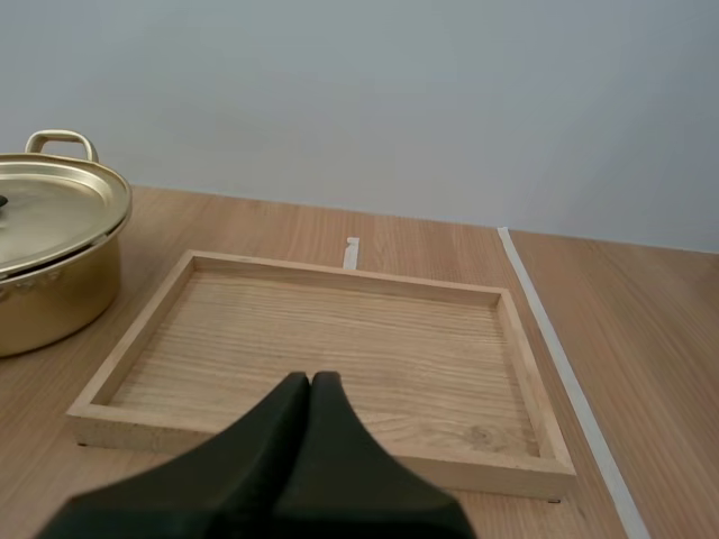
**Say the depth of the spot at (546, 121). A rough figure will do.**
42 centimetres

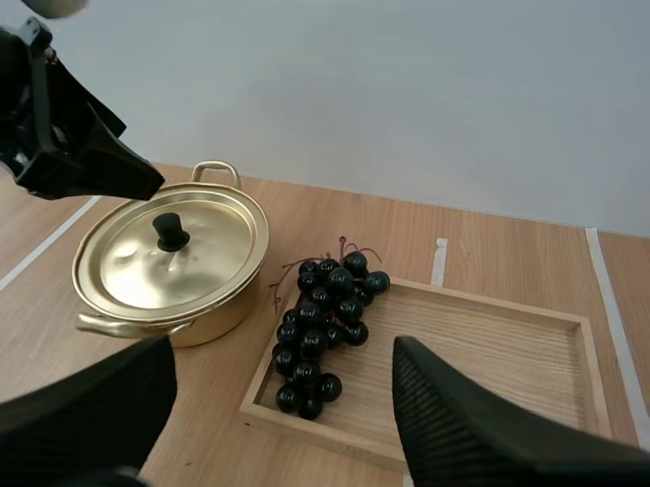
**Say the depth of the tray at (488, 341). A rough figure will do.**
34 centimetres

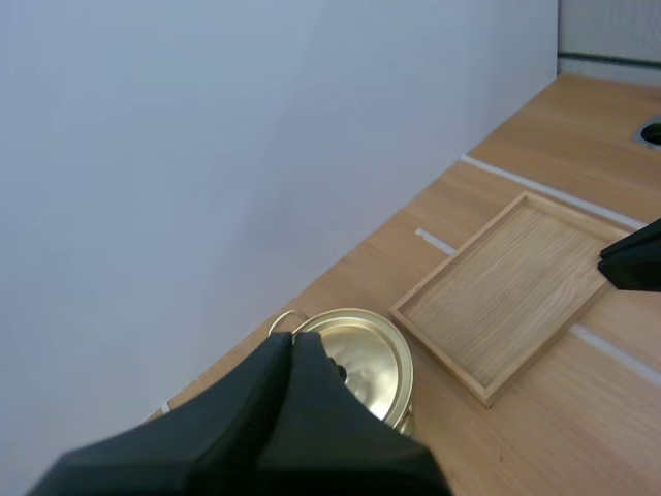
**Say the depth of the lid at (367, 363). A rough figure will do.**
42 centimetres

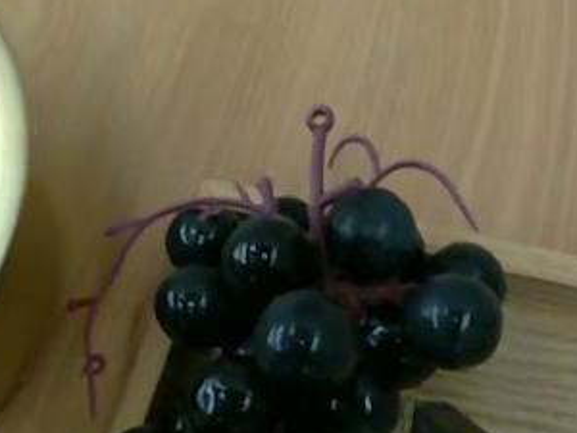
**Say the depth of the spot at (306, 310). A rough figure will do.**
15 centimetres

